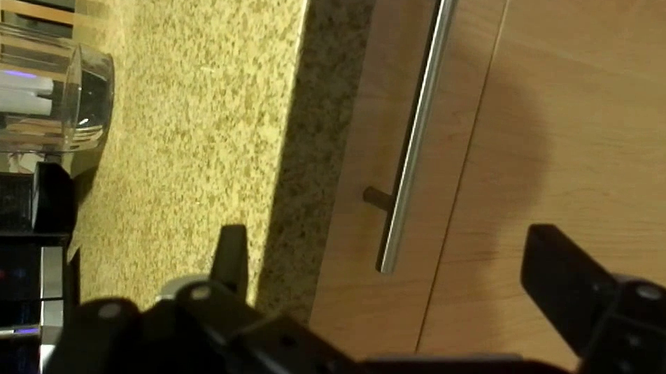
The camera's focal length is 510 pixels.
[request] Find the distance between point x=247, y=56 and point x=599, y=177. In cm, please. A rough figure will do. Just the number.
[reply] 34
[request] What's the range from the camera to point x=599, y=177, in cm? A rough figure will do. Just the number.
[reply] 47
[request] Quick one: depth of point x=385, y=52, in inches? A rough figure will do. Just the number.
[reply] 12
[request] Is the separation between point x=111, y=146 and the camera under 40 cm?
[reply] no
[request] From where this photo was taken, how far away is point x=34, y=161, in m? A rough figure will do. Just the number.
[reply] 0.76
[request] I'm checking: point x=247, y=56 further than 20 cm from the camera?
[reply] yes
